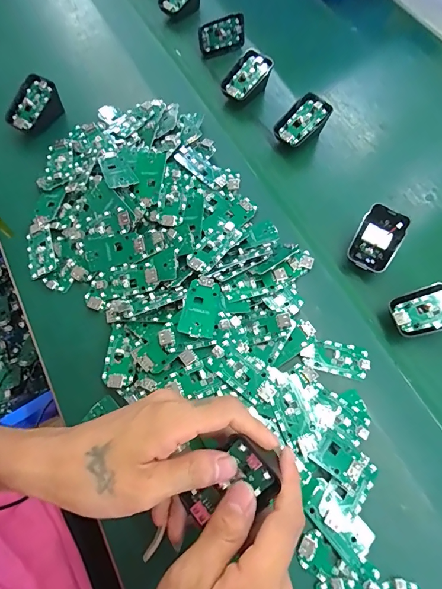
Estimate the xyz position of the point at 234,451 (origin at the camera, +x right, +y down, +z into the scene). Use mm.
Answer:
(9, 100, 232)

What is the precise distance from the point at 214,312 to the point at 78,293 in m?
0.145

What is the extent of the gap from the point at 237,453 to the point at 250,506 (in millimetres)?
31

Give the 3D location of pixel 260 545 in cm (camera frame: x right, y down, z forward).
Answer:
(2.2, 14.1, 20.5)

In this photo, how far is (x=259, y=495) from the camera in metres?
0.226

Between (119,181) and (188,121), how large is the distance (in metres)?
0.135

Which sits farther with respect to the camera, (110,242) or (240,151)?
(240,151)

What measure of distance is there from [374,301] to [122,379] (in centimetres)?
27.3

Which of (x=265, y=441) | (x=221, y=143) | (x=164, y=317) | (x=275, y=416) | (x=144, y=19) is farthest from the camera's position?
(x=144, y=19)

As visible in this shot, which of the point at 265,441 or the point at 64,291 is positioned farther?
the point at 64,291

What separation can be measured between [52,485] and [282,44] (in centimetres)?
64.4

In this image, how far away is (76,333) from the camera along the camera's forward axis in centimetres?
36.0

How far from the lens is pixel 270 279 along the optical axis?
358 millimetres

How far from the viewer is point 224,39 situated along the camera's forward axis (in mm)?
532

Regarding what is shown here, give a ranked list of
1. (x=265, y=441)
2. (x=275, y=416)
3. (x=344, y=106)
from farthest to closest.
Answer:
(x=344, y=106)
(x=275, y=416)
(x=265, y=441)

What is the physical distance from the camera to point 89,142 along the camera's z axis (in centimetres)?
43.9

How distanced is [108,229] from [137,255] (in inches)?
1.68

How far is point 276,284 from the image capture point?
35.7 cm

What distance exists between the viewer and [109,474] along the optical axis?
0.207 m

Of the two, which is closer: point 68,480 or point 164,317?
point 68,480

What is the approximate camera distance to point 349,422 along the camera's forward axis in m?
0.321

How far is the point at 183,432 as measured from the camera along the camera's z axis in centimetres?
21.6

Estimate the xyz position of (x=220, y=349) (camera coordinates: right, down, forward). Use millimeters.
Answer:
(0, 49, 323)
